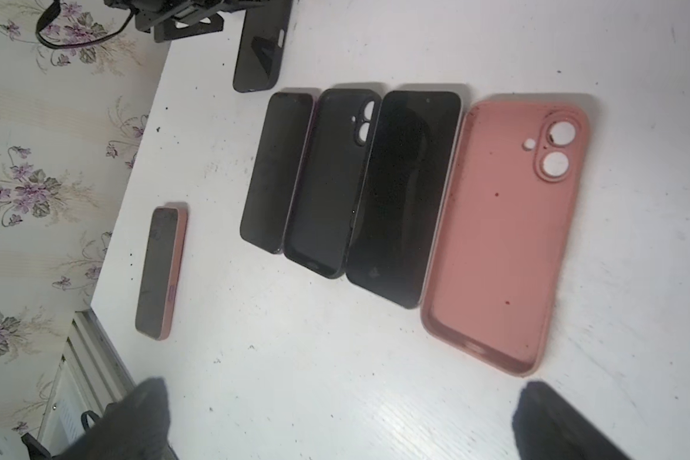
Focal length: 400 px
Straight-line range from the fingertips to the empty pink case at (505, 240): 18.5 cm.
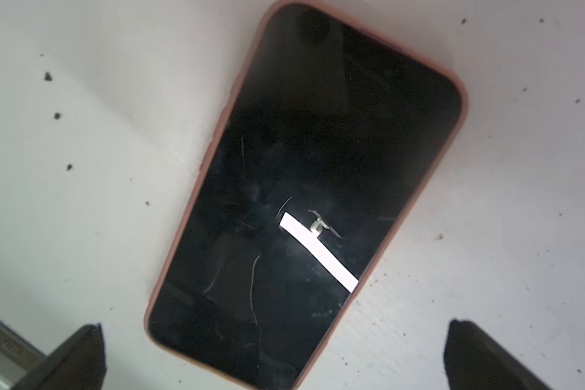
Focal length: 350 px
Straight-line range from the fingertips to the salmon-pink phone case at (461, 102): 9.0 cm.
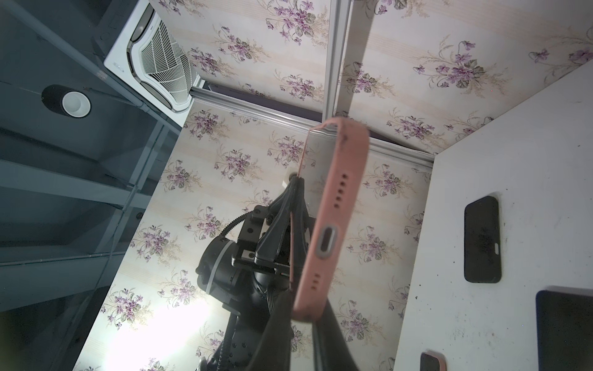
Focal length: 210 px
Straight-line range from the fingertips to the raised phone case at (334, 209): 5.4 cm.
